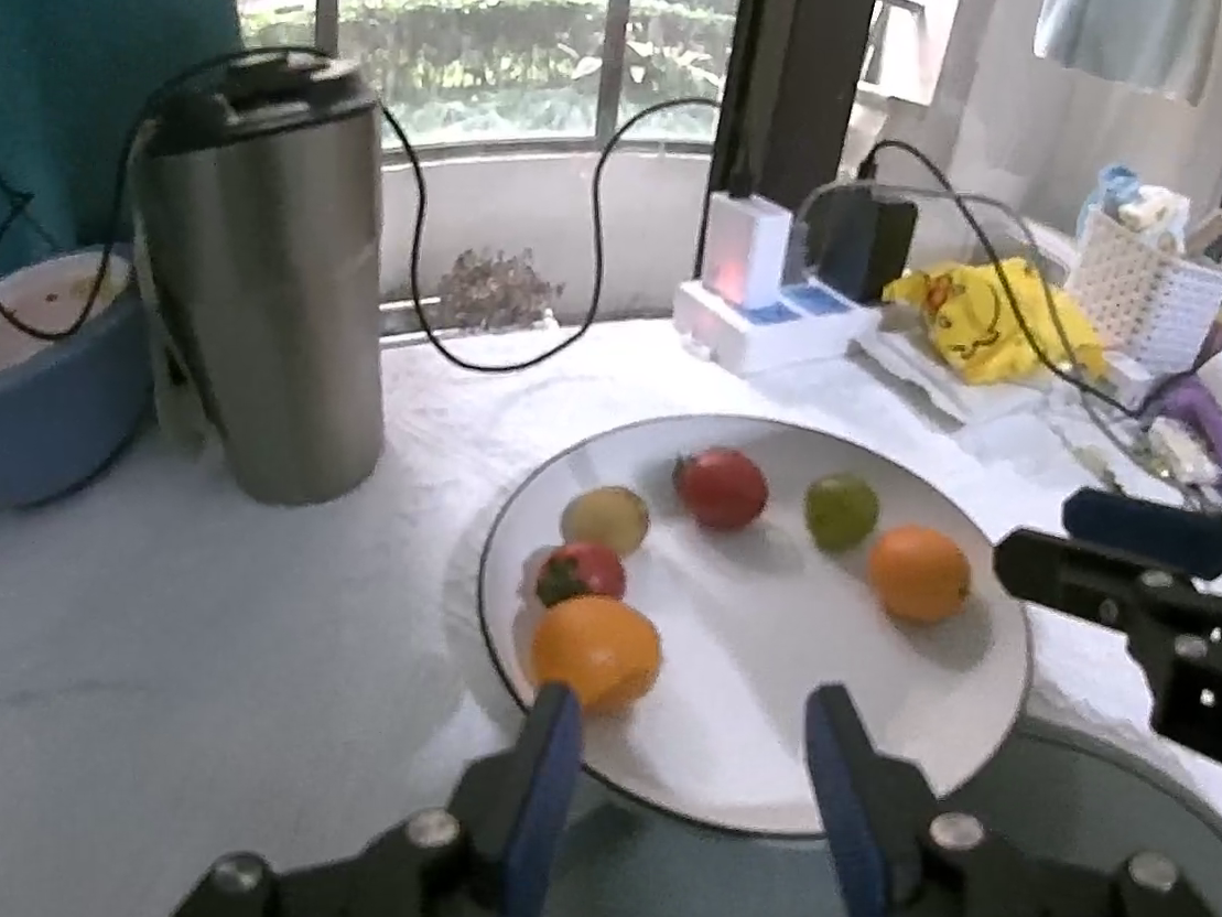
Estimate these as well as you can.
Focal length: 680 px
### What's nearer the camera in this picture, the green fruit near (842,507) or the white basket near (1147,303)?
green fruit

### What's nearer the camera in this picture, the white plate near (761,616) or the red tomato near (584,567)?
red tomato

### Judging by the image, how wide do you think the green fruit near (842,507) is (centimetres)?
2.9

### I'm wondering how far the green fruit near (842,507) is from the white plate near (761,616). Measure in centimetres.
5.2

